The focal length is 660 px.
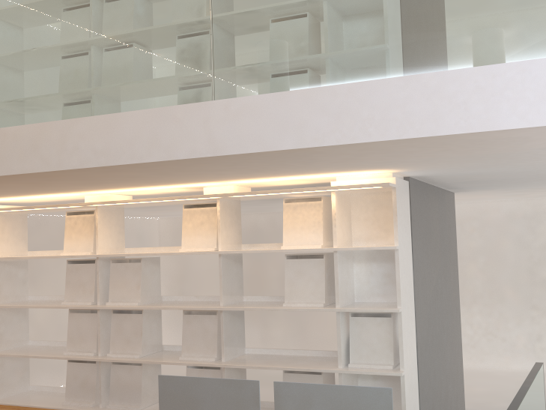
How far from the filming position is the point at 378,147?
2.53 meters

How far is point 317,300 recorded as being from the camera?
3.76 m

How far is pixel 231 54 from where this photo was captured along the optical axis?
8.97 ft

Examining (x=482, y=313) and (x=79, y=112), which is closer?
(x=79, y=112)

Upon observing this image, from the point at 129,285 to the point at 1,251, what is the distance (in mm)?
1108

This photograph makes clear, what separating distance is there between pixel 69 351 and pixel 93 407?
0.41 metres

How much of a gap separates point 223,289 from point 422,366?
4.16ft

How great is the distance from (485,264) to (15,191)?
5191 millimetres

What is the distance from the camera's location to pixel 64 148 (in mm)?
2919

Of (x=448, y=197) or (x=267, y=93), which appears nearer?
(x=267, y=93)

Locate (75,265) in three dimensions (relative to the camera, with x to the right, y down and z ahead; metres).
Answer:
(-1.33, 0.41, 4.47)

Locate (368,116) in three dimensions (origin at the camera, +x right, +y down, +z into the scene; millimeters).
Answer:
(342, -318, 2385)

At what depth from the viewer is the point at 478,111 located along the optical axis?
2236mm

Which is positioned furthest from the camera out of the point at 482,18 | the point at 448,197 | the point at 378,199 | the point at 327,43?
the point at 448,197

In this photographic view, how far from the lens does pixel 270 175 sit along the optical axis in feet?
11.4

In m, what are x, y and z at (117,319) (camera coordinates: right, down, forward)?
(-1.01, 0.75, 4.32)

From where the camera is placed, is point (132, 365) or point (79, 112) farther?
point (132, 365)

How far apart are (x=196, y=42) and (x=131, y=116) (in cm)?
42

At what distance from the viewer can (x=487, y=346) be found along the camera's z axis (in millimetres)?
7285

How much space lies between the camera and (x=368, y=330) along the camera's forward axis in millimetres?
3663

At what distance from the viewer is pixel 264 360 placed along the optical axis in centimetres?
394

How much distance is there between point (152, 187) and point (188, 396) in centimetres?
164

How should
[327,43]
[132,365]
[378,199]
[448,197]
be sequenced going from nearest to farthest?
1. [327,43]
2. [378,199]
3. [132,365]
4. [448,197]
